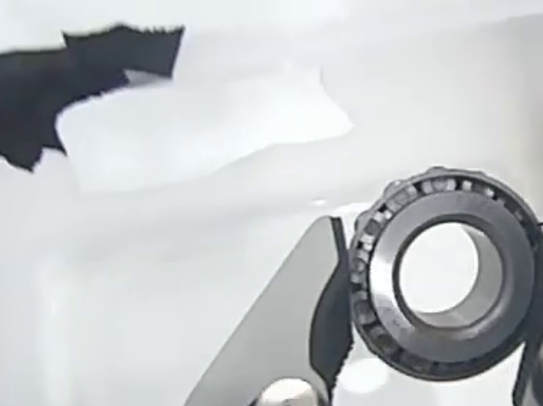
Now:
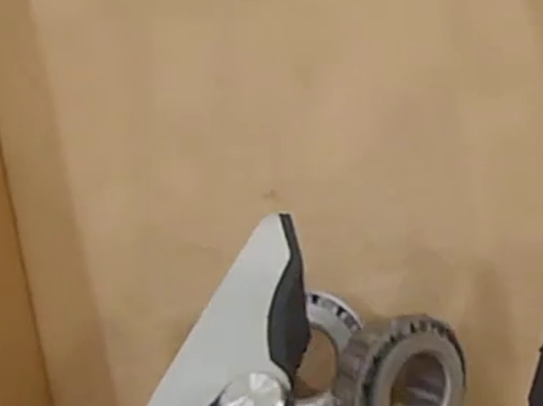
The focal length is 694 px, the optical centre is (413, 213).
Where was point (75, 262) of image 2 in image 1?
out of view
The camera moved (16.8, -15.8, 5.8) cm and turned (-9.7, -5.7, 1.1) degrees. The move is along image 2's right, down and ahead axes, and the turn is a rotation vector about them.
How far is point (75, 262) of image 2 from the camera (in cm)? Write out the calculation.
Same point in image 1: out of view, so can't triangulate
Estimated depth ≈ 19.6 cm
